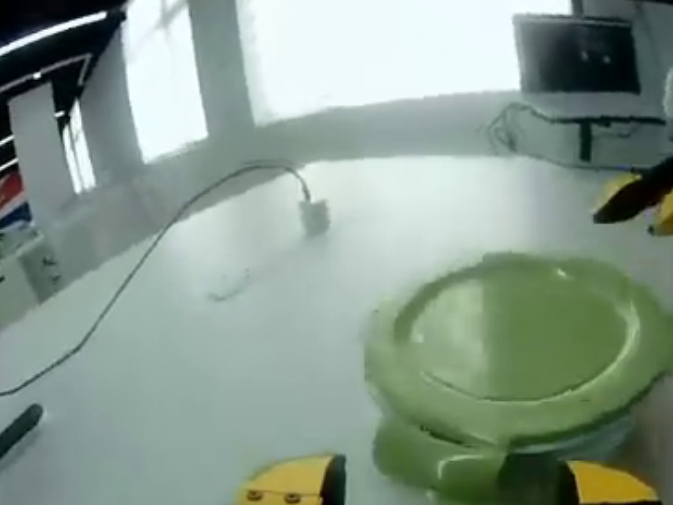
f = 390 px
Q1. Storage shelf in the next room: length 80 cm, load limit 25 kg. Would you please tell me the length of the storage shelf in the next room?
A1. 80 cm

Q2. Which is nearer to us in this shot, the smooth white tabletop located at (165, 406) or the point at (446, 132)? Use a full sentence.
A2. Looking at the smooth white tabletop located at (165, 406) and the point at (446, 132), what sits nearer the lens is the smooth white tabletop located at (165, 406).

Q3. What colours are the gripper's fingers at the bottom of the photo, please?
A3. Yellow and black

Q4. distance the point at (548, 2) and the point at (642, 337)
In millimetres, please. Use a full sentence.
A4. The direct distance between the point at (548, 2) and the point at (642, 337) works out to 1405 mm.

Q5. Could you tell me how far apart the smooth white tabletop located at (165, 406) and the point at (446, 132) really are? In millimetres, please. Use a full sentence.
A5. Measured point to point, the smooth white tabletop located at (165, 406) and the point at (446, 132) are 1538 mm apart.

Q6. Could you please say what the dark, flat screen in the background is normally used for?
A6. Displaying images or information

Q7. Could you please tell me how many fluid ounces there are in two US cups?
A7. 16 US fluid ounces

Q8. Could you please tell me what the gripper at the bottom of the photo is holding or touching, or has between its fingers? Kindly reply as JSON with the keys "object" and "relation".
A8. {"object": "round green lid-like object", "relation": "its near edge is between the gripper's fingers"}

